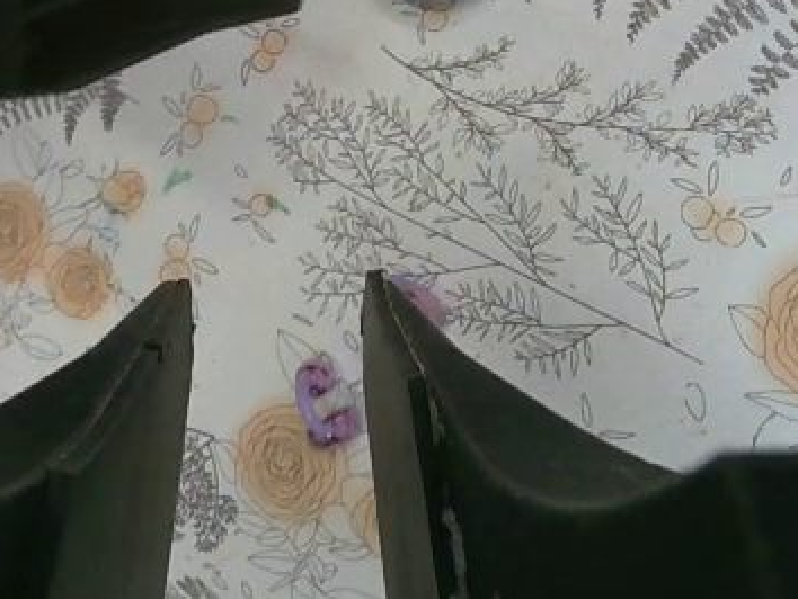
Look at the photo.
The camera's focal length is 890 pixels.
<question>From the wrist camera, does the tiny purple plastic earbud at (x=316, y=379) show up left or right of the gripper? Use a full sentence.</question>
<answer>From the hand's current position, the tiny purple plastic earbud at (x=316, y=379) is to the right.</answer>
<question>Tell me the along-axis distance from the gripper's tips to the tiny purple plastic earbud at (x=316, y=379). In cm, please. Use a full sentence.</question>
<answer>The forward distance from the fingertips along the gripper's pointing direction to the tiny purple plastic earbud at (x=316, y=379) is 5.6 cm.</answer>
